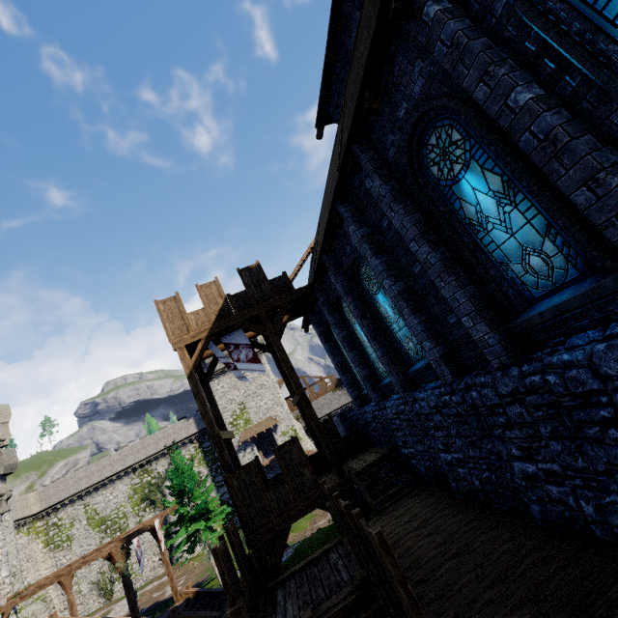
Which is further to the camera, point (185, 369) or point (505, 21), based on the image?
point (185, 369)

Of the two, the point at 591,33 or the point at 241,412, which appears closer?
the point at 591,33

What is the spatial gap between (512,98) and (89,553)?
32447 mm

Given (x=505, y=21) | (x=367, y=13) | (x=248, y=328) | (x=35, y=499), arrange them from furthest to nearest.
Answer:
(x=35, y=499) → (x=248, y=328) → (x=367, y=13) → (x=505, y=21)

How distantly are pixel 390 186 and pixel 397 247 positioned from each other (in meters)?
1.67

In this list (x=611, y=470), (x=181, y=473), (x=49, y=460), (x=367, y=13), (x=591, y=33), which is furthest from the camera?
(x=49, y=460)

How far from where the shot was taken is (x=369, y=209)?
859cm

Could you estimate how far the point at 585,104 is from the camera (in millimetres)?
3648

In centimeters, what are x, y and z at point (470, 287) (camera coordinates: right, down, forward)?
(326, -44, 623)

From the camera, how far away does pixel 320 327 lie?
17.3 metres

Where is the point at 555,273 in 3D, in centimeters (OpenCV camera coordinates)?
(384, -55, 481)

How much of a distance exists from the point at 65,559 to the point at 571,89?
59.3 meters

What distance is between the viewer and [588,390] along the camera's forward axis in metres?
4.34

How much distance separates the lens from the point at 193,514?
25000 mm

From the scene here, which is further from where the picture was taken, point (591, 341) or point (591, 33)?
point (591, 341)

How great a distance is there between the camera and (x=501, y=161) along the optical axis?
4789mm

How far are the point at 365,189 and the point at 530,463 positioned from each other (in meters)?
7.15

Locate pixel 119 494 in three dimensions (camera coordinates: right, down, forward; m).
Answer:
(-25.66, 25.13, 41.78)

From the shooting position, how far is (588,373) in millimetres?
4309

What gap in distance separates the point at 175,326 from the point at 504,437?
12.4 metres

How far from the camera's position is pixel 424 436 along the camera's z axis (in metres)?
9.89

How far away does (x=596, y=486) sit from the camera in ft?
15.5

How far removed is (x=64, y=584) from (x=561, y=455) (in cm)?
3073
